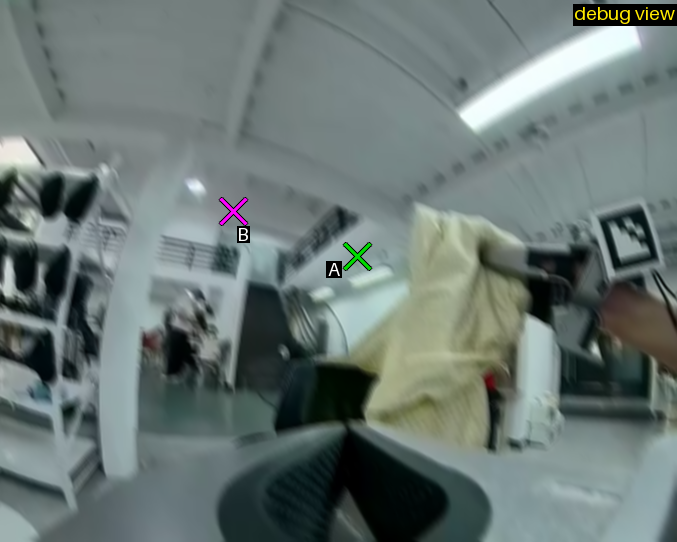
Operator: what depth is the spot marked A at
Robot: Looks like 13 ft.
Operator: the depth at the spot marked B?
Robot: Its depth is about 23 ft.
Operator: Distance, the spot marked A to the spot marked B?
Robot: Looks like 16 ft.
